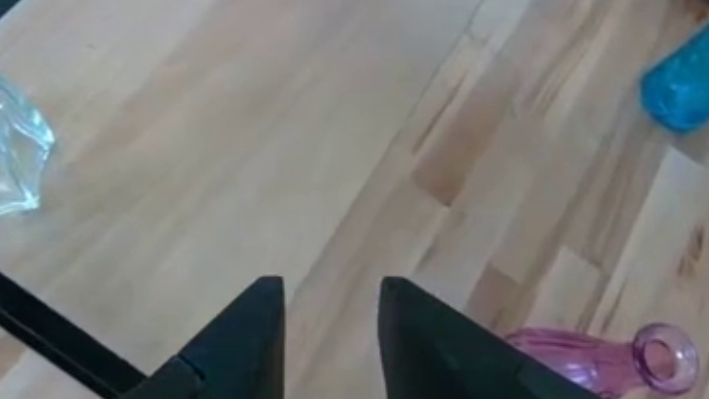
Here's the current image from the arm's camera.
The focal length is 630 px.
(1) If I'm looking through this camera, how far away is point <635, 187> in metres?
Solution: 0.545
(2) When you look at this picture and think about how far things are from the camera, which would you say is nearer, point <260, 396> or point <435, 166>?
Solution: point <260, 396>
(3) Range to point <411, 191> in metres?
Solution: 0.489
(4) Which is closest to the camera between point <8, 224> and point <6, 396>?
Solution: point <8, 224>
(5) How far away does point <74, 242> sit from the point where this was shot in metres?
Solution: 0.265
